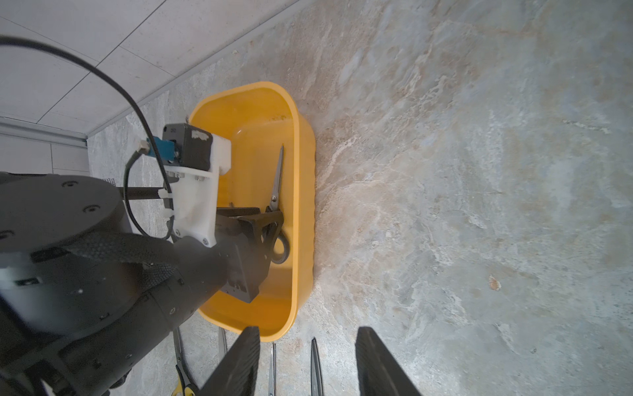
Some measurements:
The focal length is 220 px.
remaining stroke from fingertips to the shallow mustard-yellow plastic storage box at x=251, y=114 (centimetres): 24.6
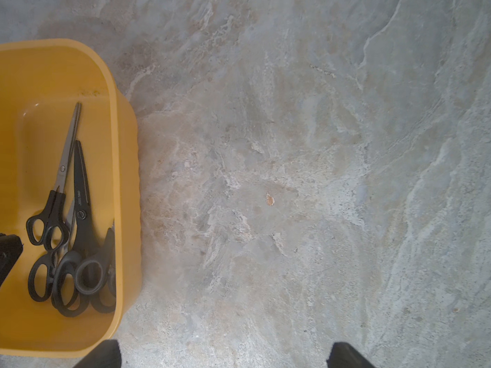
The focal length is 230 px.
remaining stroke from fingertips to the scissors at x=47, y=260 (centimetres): 15.3
